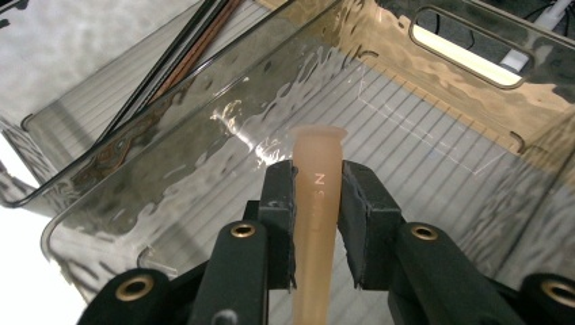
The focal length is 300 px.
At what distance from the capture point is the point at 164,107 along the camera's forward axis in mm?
162

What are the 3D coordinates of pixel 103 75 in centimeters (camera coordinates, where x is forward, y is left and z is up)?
(27.2, 17.0, 8.1)

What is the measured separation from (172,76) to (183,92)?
110mm

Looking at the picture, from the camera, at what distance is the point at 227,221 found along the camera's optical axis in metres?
0.20

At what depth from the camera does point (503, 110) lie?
0.690 feet

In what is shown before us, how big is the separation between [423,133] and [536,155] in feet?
0.25

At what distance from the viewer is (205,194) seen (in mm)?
213

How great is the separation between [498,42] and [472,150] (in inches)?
2.92

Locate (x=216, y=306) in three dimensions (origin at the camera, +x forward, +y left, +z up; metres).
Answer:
(0.048, 0.012, -0.024)

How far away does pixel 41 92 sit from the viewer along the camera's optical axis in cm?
25.1

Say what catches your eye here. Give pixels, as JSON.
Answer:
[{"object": "pale orange handle", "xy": [315, 197]}]

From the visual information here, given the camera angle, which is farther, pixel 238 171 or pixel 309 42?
pixel 238 171

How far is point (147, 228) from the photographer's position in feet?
0.63

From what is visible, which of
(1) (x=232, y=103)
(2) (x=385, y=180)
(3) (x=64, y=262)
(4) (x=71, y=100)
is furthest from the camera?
(4) (x=71, y=100)

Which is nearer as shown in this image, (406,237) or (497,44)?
(406,237)

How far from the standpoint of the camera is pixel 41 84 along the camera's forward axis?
248mm

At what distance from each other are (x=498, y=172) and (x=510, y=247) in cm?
5.2

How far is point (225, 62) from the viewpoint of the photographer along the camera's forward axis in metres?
0.18
